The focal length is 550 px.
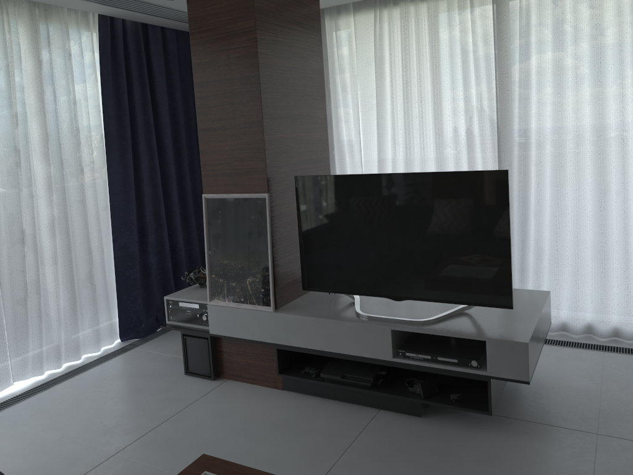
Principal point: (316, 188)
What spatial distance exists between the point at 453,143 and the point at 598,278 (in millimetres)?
1371

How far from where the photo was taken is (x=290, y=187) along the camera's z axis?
3.42 meters

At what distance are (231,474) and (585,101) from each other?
3.19m

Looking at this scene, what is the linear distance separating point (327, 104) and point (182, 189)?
153cm

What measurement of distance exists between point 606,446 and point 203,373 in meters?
2.32

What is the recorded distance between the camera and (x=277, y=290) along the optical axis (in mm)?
3270

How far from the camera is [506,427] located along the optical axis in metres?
2.75

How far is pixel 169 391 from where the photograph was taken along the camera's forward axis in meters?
3.41

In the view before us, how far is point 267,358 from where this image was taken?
11.0 ft

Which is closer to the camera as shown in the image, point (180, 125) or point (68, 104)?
point (68, 104)

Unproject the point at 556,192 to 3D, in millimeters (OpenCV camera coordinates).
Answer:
(1657, 27, 3777)

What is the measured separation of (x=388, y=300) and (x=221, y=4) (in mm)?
2022

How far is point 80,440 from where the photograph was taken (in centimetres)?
289

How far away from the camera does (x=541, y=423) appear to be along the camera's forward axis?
2.75 meters

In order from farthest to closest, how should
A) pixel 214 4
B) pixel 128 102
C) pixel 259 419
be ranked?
pixel 128 102 > pixel 214 4 > pixel 259 419

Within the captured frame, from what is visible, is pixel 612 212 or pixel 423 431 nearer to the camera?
pixel 423 431

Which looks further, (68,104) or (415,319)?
(68,104)

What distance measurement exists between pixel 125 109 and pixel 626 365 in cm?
395

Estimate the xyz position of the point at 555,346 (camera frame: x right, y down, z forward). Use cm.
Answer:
(162, 107, 370)

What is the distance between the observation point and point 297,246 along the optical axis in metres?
3.47

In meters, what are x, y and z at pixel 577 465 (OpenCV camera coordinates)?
(1.15, 1.22, 2.40)

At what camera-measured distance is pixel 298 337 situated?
3.15 metres

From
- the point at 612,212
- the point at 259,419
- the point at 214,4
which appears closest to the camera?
the point at 259,419
